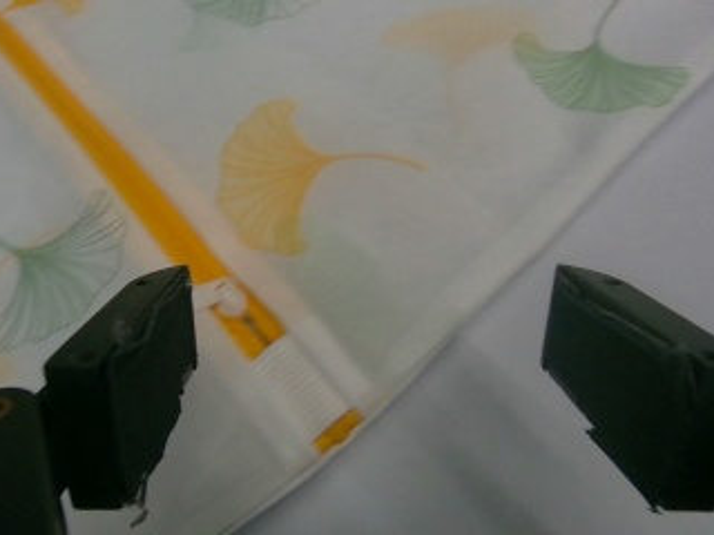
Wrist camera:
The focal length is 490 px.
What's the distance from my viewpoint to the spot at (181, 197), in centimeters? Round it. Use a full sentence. Along the camera's viewing axis, the spot at (181, 197) is 15 centimeters out.
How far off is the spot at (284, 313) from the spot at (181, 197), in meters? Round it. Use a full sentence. In the real scene, the spot at (181, 197) and the spot at (284, 313) are separated by 0.05 meters, point to point.
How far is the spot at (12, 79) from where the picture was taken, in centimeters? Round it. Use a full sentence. In camera coordinates, the spot at (12, 79) has a depth of 17 centimeters.
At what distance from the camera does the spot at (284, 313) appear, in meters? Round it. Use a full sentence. Looking through the camera, the spot at (284, 313) is about 0.13 meters away.
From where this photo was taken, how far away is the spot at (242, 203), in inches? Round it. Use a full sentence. Along the camera's viewing axis, the spot at (242, 203) is 6 inches out.
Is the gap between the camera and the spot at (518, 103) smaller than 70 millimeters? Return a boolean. false
